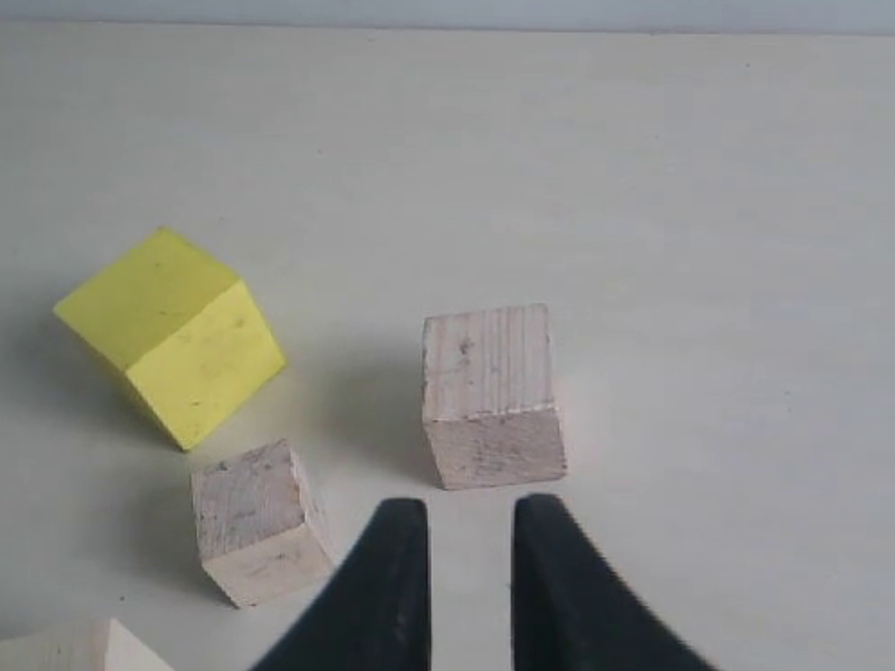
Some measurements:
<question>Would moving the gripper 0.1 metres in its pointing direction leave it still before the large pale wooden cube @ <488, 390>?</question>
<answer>yes</answer>
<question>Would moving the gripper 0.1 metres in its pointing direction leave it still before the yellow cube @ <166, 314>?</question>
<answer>yes</answer>
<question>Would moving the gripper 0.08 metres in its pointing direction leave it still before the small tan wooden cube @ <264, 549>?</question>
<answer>yes</answer>
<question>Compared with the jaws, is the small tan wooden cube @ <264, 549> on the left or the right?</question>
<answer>left</answer>
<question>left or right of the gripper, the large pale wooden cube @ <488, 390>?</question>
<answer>right</answer>
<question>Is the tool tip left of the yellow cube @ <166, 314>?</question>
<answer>no</answer>
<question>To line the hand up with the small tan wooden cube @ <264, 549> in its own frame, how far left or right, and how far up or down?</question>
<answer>left by 0.069 metres, down by 0.115 metres</answer>
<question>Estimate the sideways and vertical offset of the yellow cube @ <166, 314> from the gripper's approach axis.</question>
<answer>left by 0.119 metres, down by 0.054 metres</answer>
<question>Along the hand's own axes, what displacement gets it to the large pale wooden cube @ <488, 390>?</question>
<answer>right by 0.011 metres, down by 0.065 metres, forward by 0.192 metres</answer>
